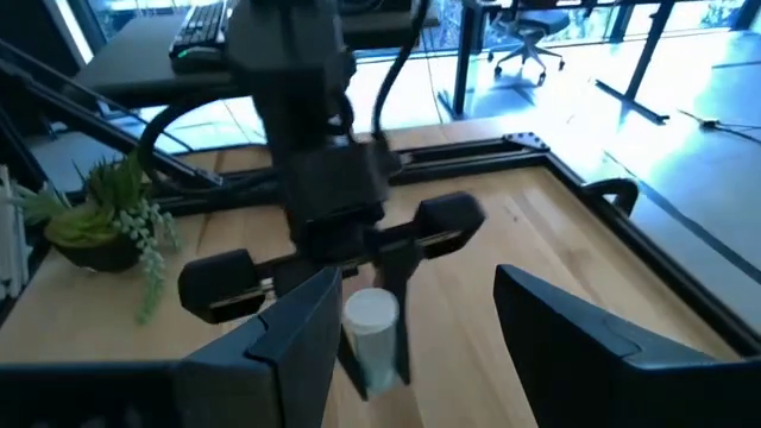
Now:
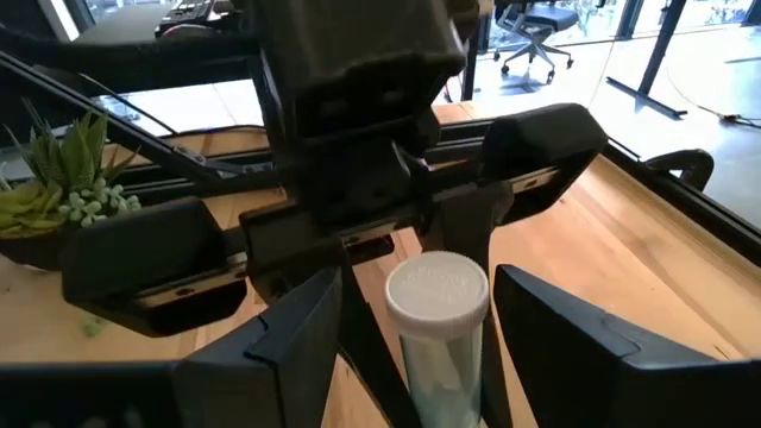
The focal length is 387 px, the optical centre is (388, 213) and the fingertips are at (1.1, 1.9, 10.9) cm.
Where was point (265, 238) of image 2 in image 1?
[284, 271]
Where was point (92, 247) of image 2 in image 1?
[192, 278]
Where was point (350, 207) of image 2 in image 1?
[332, 255]
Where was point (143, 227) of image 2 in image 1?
[218, 267]
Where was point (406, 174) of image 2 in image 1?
[360, 242]
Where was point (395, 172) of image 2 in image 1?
[354, 241]
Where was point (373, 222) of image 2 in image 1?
[346, 261]
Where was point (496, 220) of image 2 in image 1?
[421, 260]
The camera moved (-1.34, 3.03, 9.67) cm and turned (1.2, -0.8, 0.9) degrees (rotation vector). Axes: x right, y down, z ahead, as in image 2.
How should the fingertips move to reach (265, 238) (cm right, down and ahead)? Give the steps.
Match in image 1: (284, 271)
Lens distortion: small
With the camera's turn undone = (284, 271) rotated by (-1.2, 0.8, -0.9) degrees = (290, 281)
Shift in y = 281 - 238 = 43 px
Pixels from centre = 281 - 213 = 68 px
Depth = (focal length * move down - pixels from centre * move ahead) / shift = (387 * 3.03 - 68 * 9.67) / 43 = (1172.61 - 657.56) / 43 = 515.05 / 43 = 12.0 cm
Right of the camera = (x - centre x) * depth / focal length = (265 - 388) * 12.0 / 387 = -3.8 cm
Down from the camera = (y - centre y) * depth / focal length = (238 - 213) * 12.0 / 387 = 0.8 cm
From the fingertips = (right, down, depth) - fingertips = (-3.8, 0.8, 12.0) - (1.1, 1.9, 10.9) = (-4.9, -1.1, 1.1) cm
Between the fingers? maybe
